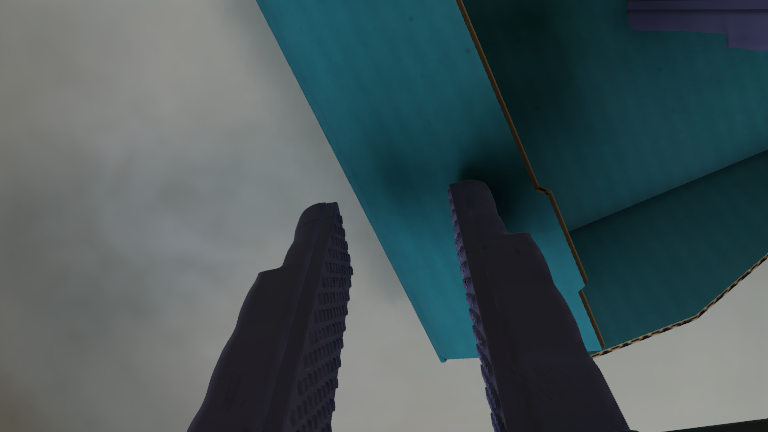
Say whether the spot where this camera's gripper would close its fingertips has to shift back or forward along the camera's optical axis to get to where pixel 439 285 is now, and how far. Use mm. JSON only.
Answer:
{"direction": "forward", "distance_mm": 26}

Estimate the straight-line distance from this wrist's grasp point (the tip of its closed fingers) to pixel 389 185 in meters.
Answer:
0.020

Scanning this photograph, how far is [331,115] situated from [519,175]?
64 mm

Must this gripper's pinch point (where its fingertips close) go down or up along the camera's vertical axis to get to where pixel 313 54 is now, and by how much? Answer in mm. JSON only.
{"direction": "up", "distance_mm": 53}

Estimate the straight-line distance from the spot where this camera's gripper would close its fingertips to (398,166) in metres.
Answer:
0.021

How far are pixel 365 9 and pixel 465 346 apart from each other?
0.395ft

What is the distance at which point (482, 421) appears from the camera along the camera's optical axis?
1.126 feet

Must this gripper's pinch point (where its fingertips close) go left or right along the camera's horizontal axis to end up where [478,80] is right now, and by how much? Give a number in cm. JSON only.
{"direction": "right", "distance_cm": 2.1}

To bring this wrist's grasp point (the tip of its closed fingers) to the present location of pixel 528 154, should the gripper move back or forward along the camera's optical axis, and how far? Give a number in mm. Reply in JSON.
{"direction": "forward", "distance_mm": 84}

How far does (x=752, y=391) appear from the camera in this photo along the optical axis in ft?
1.094

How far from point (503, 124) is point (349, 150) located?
5.6 centimetres

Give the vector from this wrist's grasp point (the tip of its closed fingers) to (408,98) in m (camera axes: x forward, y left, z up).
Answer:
(-0.007, -0.003, 0.038)

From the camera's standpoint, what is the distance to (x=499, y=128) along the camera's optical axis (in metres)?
0.190

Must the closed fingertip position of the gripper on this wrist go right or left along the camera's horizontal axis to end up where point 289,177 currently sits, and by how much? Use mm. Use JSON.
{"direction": "left", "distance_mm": 46}

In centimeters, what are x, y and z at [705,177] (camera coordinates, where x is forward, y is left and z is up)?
(29.3, -13.7, 1.6)

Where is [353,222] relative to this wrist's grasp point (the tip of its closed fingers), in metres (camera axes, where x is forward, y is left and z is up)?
(0.100, 0.018, 0.001)

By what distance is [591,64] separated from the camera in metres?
0.279

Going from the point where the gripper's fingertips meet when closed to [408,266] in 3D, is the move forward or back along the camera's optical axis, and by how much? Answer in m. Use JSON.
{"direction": "forward", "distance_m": 0.029}

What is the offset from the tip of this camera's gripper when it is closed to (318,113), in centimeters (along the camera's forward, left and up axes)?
(1.6, 2.6, 3.7)

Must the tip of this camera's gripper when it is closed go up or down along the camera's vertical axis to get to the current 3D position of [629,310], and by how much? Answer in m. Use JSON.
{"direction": "down", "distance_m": 0.033}
